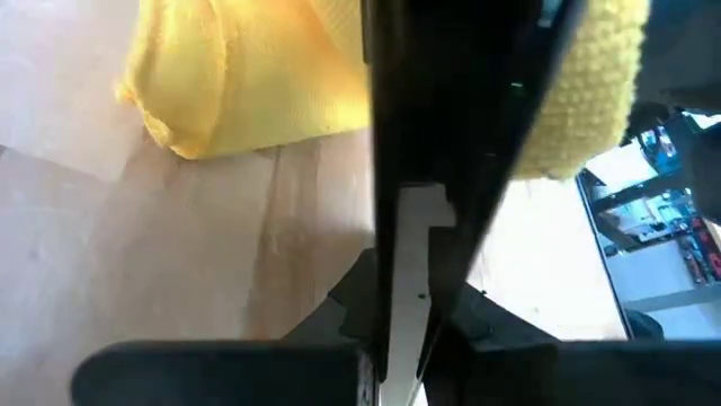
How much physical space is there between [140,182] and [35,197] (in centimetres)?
2.8

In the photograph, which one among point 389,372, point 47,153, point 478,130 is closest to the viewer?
point 478,130

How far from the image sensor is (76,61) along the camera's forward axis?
12.9 cm

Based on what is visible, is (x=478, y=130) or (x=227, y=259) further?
(x=227, y=259)

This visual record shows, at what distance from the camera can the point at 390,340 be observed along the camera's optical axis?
73mm

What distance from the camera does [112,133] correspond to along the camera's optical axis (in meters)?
0.13

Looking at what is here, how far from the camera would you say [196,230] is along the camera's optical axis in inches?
5.16

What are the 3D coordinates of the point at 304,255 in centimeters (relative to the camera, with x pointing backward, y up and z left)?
(-15.6, -2.1, 2.5)

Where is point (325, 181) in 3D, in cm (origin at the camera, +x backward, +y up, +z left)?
(-18.0, 1.2, 1.9)

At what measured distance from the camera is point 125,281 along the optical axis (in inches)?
4.41

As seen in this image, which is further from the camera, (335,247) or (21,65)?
(335,247)

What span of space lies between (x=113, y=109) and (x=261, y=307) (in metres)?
0.09

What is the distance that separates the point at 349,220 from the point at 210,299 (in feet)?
0.25

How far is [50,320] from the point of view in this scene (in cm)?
9.8

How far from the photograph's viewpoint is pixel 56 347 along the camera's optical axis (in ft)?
0.32

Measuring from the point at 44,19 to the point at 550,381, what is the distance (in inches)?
7.12

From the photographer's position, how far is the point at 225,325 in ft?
0.41

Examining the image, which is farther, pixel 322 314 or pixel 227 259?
pixel 227 259

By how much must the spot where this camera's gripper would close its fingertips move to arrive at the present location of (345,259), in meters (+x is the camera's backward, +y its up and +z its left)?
(-0.059, -0.006, 0.019)

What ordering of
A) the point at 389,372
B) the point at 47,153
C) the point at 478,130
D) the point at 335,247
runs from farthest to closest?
the point at 335,247 > the point at 47,153 > the point at 389,372 > the point at 478,130

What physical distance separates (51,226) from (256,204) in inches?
2.58

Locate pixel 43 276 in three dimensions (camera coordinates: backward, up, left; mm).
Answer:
(-101, -20, 90)

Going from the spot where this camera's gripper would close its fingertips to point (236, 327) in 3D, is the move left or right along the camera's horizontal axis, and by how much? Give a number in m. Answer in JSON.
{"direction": "left", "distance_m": 0.054}

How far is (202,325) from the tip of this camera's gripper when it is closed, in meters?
0.07

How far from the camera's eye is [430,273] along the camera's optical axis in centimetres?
6.2

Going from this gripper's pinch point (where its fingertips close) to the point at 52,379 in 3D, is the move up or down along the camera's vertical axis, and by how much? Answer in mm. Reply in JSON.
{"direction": "down", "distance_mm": 26}

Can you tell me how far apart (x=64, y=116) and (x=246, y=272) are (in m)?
0.08
